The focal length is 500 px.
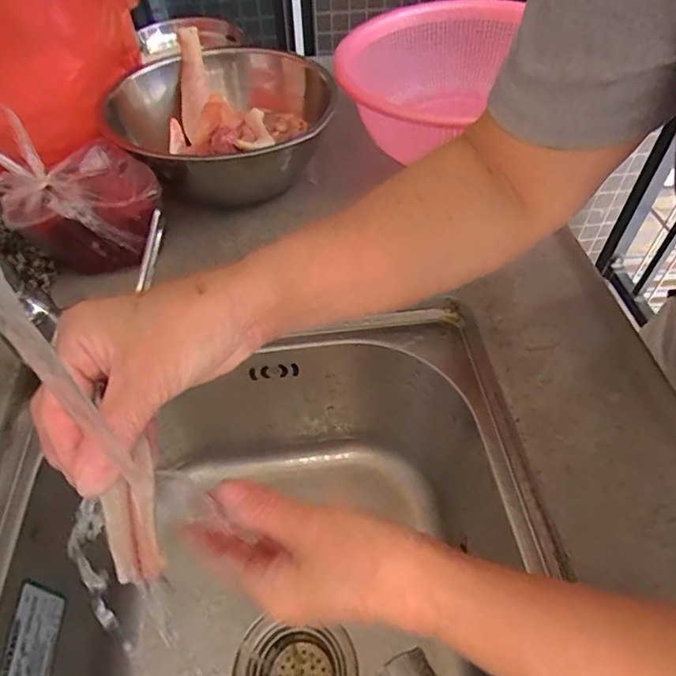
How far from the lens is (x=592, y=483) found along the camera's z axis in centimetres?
32.1

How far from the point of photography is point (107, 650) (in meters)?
0.414

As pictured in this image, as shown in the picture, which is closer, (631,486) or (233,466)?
(631,486)

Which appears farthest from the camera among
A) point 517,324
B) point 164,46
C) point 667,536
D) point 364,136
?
point 164,46

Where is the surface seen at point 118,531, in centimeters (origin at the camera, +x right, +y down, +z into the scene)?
(-9.4, 8.3, 21.3)

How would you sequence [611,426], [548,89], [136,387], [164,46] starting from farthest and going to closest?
[164,46] → [611,426] → [548,89] → [136,387]

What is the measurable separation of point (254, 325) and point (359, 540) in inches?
4.48

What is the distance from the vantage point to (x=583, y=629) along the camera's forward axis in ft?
0.652

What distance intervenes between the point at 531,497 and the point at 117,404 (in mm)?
269

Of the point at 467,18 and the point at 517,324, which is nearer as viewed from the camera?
the point at 517,324

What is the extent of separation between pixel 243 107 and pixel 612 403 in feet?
1.560

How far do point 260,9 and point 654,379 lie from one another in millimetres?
1653

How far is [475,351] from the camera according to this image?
16.62 inches

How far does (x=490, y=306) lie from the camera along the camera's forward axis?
421mm

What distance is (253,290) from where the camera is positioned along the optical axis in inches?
9.70

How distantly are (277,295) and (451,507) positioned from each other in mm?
301

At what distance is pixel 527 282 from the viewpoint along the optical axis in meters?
0.438

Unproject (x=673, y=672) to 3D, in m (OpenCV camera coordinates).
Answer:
(0.125, 0.125, 0.186)

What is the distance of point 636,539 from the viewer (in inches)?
11.78

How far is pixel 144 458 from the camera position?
0.232 meters

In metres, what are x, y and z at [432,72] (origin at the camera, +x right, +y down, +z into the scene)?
(0.123, -0.346, 0.650)

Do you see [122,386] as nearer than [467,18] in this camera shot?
Yes

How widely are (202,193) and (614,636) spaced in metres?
0.472
